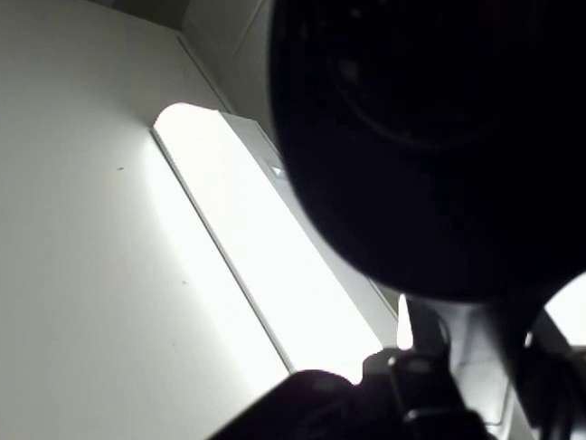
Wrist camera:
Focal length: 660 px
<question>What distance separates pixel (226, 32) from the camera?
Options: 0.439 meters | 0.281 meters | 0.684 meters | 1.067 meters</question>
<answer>0.684 meters</answer>
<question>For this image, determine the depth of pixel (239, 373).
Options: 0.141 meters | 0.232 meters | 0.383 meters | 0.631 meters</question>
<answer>0.383 meters</answer>
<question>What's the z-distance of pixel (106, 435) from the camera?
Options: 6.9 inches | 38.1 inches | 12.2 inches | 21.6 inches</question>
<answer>12.2 inches</answer>
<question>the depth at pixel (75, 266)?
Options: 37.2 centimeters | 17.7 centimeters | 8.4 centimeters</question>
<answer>37.2 centimeters</answer>
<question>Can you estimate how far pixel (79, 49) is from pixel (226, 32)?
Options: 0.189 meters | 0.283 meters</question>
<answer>0.189 meters</answer>
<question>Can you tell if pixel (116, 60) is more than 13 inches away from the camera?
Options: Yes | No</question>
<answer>Yes</answer>
